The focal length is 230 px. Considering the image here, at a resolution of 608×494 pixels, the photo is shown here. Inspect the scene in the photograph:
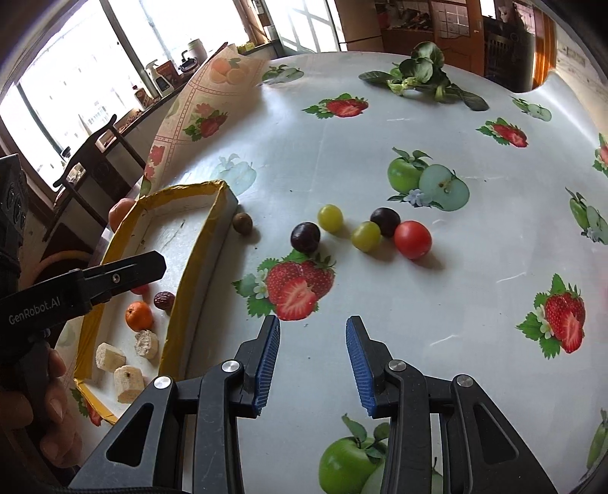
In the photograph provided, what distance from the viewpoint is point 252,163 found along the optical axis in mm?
291

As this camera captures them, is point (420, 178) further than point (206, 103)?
No

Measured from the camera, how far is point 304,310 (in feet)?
0.61

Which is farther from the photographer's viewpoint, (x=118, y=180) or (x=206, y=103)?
(x=118, y=180)

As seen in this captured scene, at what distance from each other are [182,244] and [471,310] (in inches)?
12.41

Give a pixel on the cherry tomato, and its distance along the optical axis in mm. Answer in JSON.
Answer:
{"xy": [412, 239], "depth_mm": 169}

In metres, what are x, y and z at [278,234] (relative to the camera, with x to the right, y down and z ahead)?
(-0.032, -0.027, 0.233)

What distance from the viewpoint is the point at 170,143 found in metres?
0.35

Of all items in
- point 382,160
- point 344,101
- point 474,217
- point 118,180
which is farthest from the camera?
point 118,180

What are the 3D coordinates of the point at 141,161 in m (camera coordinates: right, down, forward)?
(-0.875, -0.514, 0.893)

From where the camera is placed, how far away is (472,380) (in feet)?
0.20

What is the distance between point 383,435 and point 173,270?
0.883 ft

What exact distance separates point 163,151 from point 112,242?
211mm

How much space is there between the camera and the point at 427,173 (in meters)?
0.21

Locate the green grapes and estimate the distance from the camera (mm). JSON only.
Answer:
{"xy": [366, 235], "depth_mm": 186}

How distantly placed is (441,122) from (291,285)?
0.29 meters

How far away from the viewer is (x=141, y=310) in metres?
0.20

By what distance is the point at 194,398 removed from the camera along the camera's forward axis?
0.207 ft

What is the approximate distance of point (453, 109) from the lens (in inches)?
9.70
